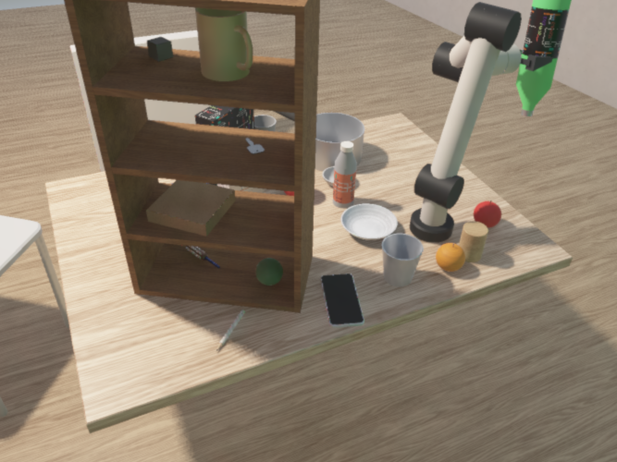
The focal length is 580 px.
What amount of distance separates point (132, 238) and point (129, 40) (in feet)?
1.18

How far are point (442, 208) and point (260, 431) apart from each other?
3.152ft

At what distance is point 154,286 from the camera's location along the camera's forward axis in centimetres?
119.4

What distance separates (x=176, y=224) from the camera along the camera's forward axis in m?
1.10

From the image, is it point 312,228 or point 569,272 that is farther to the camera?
point 569,272

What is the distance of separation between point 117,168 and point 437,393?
53.68 inches

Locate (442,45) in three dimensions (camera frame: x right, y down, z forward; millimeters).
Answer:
(305, -422, 1303)

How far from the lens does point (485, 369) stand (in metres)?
2.00

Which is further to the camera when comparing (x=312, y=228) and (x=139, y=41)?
(x=139, y=41)

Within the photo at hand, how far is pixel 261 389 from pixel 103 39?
1315 mm

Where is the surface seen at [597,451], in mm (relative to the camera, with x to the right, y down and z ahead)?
(897, 686, 1764)

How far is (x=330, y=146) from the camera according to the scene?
59.51 inches

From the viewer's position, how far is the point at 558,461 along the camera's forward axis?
173.7cm

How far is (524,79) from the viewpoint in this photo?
1.46 meters

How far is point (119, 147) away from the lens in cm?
102.6

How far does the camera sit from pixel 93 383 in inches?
40.25

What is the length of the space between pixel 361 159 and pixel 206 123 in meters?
0.47

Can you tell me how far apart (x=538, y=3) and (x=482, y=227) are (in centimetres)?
57.9

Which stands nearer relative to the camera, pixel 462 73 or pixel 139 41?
pixel 462 73

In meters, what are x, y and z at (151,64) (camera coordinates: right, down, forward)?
(-0.266, -0.282, 0.982)

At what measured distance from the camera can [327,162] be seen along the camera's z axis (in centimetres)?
154.4
